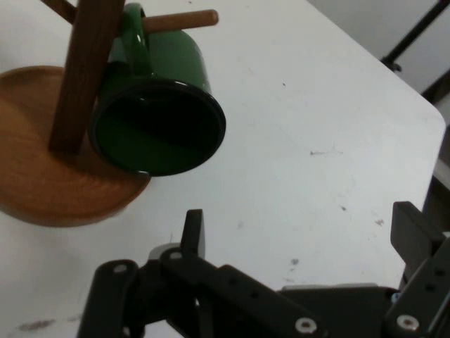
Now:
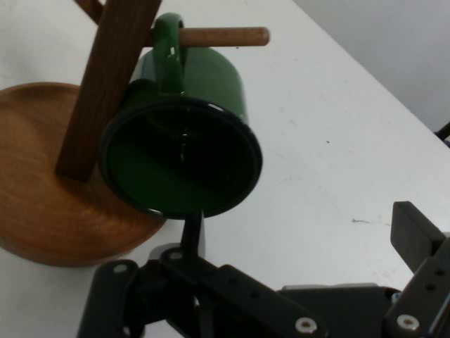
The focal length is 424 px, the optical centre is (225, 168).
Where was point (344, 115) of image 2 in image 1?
[298, 57]
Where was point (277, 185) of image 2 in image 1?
[242, 132]
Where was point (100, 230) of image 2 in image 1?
[97, 193]
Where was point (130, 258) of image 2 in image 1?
[125, 212]
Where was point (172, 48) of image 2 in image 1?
[138, 35]
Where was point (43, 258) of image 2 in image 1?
[54, 222]
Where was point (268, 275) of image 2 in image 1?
[242, 210]
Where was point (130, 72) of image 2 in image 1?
[105, 60]
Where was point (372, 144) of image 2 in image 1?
[324, 81]
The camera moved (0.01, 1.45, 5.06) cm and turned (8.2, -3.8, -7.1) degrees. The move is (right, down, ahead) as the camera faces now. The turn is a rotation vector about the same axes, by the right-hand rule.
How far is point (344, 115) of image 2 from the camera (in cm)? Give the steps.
Same point in image 1: (298, 57)
Lens distortion: small
Without the rotation = (298, 57) rotated by (-8.2, 3.8, 7.1) degrees = (334, 130)
Parallax in y = 130 - 115 = 15 px
Pixels from centre = 130 - 168 = -38 px
Depth = (focal length * move down - pixels from centre * move ahead) / parallax = (424 * 1.45 - (-38) * 5.06) / 15 = (614.8 - (-192.28)) / 15 = 807.08 / 15 = 53.8 cm
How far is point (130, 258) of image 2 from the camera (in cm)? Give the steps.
Same point in image 1: (125, 212)
Lens distortion: small
Without the rotation = (125, 212) rotated by (-8.2, 3.8, 7.1) degrees = (144, 262)
Parallax in x = 144 - 130 = 14 px
Pixels from centre = 144 - 225 = -81 px
Depth = (focal length * move right - pixels from centre * move ahead) / parallax = (424 * 0.01 - (-81) * 5.06) / 14 = (4.24 - (-409.86)) / 14 = 414.1 / 14 = 29.6 cm
